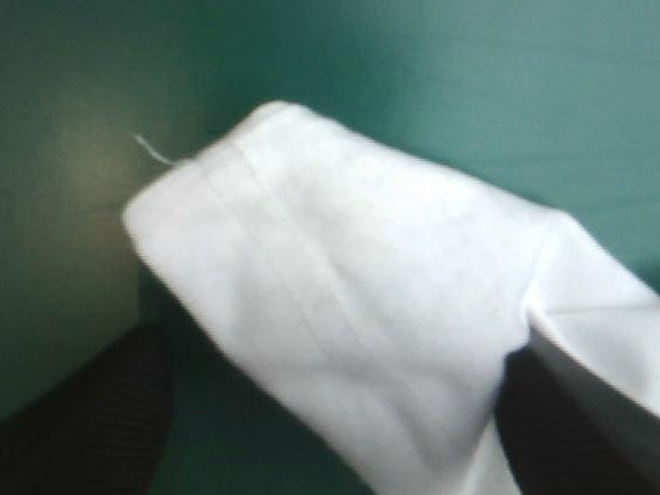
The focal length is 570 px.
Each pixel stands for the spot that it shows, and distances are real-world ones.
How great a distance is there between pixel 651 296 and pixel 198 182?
0.299ft

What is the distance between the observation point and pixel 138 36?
10.6 centimetres

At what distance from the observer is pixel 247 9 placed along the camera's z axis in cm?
10.4

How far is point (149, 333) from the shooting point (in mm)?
111

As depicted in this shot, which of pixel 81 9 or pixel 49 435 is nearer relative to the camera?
pixel 49 435

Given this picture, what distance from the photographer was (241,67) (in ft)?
0.350

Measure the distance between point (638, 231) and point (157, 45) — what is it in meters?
0.099

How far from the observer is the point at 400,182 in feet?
0.355

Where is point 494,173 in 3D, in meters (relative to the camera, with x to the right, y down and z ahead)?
(0.032, -0.014, 0.111)

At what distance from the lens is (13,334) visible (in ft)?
0.413

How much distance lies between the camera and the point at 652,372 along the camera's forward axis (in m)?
0.113

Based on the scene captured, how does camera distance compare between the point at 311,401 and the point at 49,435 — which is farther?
the point at 311,401

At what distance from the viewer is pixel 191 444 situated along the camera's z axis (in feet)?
0.437

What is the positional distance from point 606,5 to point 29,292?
0.413ft

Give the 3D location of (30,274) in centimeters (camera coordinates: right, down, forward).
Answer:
(-6.2, 0.5, 12.1)

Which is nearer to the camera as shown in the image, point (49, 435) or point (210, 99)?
point (49, 435)

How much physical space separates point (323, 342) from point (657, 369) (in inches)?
2.55

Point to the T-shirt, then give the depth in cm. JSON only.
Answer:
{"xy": [350, 264], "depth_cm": 11.0}
